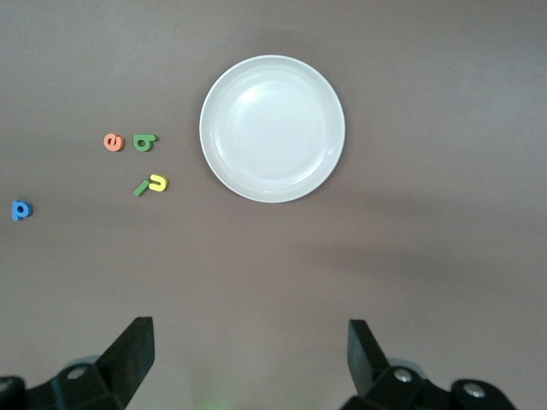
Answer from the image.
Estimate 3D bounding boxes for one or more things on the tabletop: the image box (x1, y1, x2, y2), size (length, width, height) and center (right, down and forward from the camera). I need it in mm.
- white plate: [200, 56, 345, 202], [193, 192, 20], [-1, -103, 465] mm

